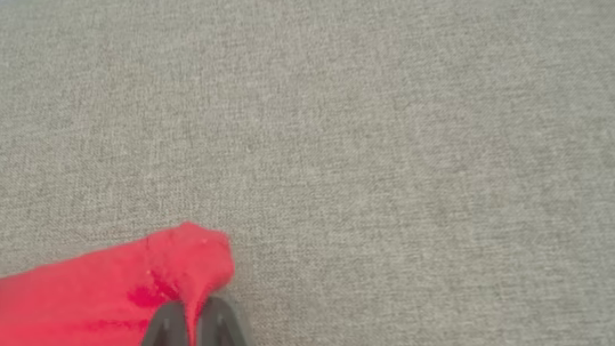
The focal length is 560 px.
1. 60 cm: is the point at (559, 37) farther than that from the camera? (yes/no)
no
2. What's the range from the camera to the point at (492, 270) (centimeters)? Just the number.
17.4
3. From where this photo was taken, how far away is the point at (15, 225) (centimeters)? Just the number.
18.0
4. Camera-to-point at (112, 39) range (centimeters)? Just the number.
23.7
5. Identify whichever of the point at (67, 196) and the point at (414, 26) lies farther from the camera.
point at (414, 26)
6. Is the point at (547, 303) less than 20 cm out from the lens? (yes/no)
yes
